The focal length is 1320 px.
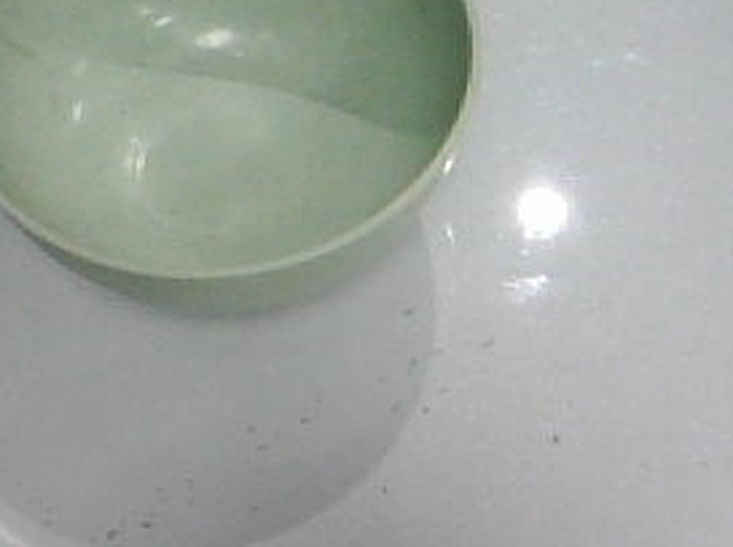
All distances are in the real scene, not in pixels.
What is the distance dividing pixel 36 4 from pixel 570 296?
16.5 cm

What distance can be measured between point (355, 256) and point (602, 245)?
0.088 metres

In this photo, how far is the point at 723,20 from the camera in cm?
41.7

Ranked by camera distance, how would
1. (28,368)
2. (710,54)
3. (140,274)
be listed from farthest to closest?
(710,54), (28,368), (140,274)

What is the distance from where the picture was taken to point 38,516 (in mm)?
333

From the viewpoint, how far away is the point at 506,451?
1.126 feet

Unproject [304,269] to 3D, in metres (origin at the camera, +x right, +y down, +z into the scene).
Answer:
(-0.014, -0.001, 0.309)

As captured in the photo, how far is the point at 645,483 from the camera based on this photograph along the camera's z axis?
339 millimetres

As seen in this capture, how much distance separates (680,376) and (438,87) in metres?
0.101

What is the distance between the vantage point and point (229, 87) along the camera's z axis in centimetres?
38.7

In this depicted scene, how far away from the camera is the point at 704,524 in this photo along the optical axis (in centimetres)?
33.4

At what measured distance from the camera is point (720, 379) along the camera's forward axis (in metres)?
0.354

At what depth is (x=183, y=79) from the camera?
0.385 m

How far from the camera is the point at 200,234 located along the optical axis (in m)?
0.368

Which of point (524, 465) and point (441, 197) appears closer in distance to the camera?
point (524, 465)

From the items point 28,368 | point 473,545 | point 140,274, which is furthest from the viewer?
point 28,368

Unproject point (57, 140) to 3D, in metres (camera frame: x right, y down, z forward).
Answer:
(-0.084, -0.036, 0.362)

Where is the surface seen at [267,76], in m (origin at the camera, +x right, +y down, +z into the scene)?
(-0.029, -0.058, 0.388)

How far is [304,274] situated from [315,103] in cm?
8.7

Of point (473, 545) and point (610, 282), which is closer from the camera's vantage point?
point (473, 545)

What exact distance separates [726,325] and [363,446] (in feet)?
0.346

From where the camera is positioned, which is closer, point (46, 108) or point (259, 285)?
point (259, 285)

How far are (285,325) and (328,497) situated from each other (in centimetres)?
5.1
